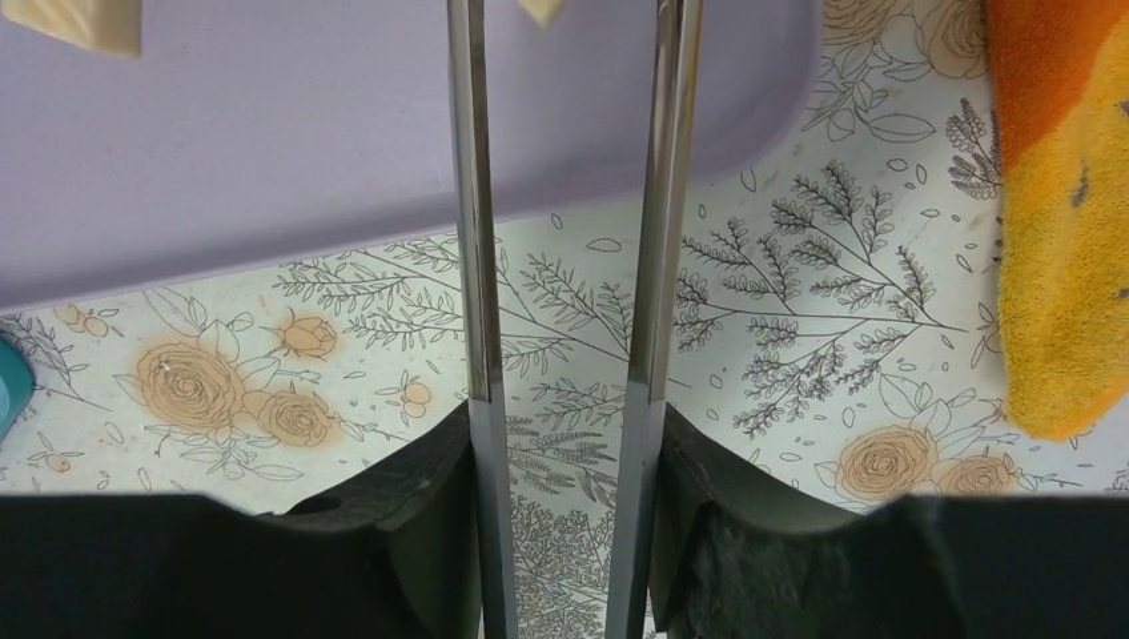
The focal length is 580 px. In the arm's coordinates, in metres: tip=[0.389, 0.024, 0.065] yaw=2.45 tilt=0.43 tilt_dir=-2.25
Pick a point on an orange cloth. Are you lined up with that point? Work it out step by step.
Orange cloth: at (1056, 40)
Where the gripper would land: (569, 304)
Offset right in the image: about 0.131 m
Offset up in the image: about 0.082 m
Image right, in the arm's axes = (cos(yaw), sin(yaw)) = (cos(2.45), sin(2.45)) = (-0.770, 0.638)
Image up, in the arm's axes = (-sin(yaw), cos(yaw)) = (-0.638, -0.770)
Move = offset right * image right + offset up * image up = 0.131 * (-0.770, 0.638) + 0.082 * (-0.638, -0.770) = (-0.153, 0.020) m
New position = tip + move = (0.389, 0.024) + (-0.153, 0.020) = (0.236, 0.044) m
Length of the move = sqrt((-0.153)^2 + 0.020^2) = 0.154 m
Lined up (within 0.02 m)? 0.154 >= 0.02, so no
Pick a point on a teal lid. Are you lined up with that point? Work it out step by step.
Teal lid: at (13, 366)
Where the gripper would land: (569, 304)
Offset right in the image: about -0.207 m
Offset up in the image: about -0.022 m
Image right, in the arm's axes = (cos(yaw), sin(yaw)) = (cos(2.45), sin(2.45)) = (-0.770, 0.638)
Image up, in the arm's axes = (-sin(yaw), cos(yaw)) = (-0.638, -0.770)
Move = offset right * image right + offset up * image up = -0.207 * (-0.770, 0.638) + (-0.022) * (-0.638, -0.770) = (0.173, -0.115) m
New position = tip + move = (0.389, 0.024) + (0.173, -0.115) = (0.562, -0.091) m
Length of the move = sqrt(0.173^2 + (-0.115)^2) = 0.208 m
Lined up (within 0.02 m)? 0.208 >= 0.02, so no
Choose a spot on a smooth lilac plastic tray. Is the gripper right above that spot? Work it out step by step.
Smooth lilac plastic tray: at (241, 152)
Where the gripper would land: (569, 304)
Offset right in the image: about -0.101 m
Offset up in the image: about 0.054 m
Image right, in the arm's axes = (cos(yaw), sin(yaw)) = (cos(2.45), sin(2.45)) = (-0.770, 0.638)
Image up, in the arm's axes = (-sin(yaw), cos(yaw)) = (-0.638, -0.770)
Move = offset right * image right + offset up * image up = -0.101 * (-0.770, 0.638) + 0.054 * (-0.638, -0.770) = (0.043, -0.106) m
New position = tip + move = (0.389, 0.024) + (0.043, -0.106) = (0.432, -0.082) m
Length of the move = sqrt(0.043^2 + (-0.106)^2) = 0.114 m
Lined up (within 0.02 m)? 0.114 >= 0.02, so no
